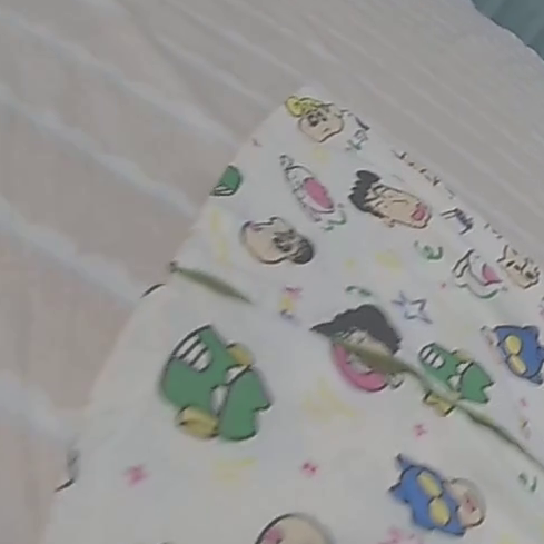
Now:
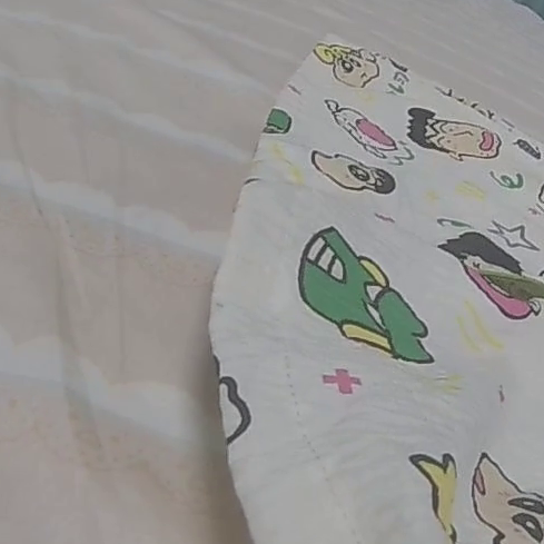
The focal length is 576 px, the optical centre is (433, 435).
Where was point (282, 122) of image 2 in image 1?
[232, 183]
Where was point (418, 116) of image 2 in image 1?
[364, 179]
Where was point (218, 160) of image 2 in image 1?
[171, 213]
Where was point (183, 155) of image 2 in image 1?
[142, 206]
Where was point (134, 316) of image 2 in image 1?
[76, 356]
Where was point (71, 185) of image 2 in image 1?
[46, 227]
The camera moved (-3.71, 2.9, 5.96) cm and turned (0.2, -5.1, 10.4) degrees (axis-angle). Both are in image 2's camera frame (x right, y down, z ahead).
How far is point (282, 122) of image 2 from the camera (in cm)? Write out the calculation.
In image 1: (232, 183)
Lens distortion: too large to triangulate
Depth by eye ≈ 26.2 cm
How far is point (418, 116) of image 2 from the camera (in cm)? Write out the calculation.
In image 1: (364, 179)
Lens distortion: too large to triangulate
Depth by eye ≈ 33.8 cm
